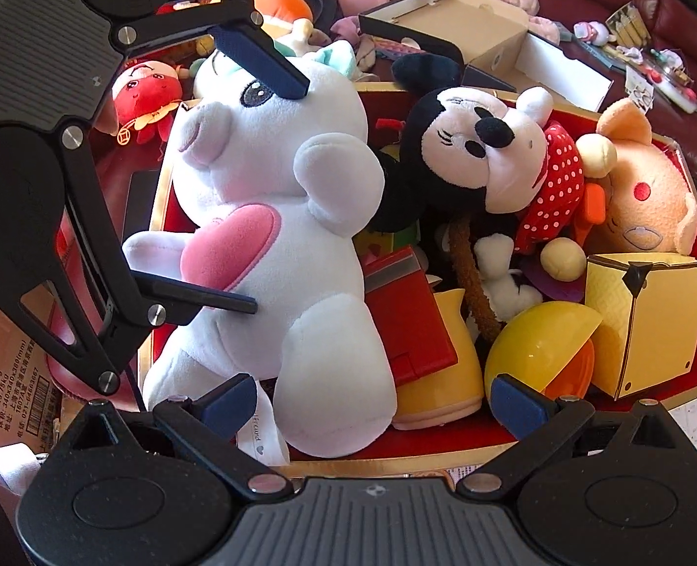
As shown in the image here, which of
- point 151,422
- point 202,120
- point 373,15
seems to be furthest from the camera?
point 373,15

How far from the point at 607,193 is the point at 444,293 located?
177mm

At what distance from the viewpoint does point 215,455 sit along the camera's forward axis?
64 mm

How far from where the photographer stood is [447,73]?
245 mm

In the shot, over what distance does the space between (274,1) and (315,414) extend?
669mm

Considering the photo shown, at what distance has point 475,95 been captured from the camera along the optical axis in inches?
8.28

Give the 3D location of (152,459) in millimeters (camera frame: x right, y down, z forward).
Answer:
(-39, 34, 58)

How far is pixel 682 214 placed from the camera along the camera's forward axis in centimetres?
20.5

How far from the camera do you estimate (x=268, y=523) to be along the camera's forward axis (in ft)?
0.153

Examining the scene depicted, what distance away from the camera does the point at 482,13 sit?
2.039 feet

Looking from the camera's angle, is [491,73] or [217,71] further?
[491,73]

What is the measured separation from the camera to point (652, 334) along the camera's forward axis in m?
0.189

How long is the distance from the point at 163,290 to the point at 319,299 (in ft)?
0.217

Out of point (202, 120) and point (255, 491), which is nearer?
point (255, 491)

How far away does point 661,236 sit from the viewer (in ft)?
0.728

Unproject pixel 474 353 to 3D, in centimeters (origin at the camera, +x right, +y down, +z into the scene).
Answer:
(8.5, 4.8, 23.6)

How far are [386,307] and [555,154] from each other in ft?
0.542

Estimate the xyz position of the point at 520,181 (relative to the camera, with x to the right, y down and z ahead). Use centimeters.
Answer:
(11.0, -6.6, 21.1)

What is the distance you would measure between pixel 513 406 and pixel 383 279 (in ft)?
0.466

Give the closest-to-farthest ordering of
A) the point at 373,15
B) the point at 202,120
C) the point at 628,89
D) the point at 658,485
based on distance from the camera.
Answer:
the point at 658,485, the point at 202,120, the point at 373,15, the point at 628,89

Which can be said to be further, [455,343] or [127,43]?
[455,343]

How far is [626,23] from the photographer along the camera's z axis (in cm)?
89.5

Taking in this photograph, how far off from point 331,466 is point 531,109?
27.0 centimetres
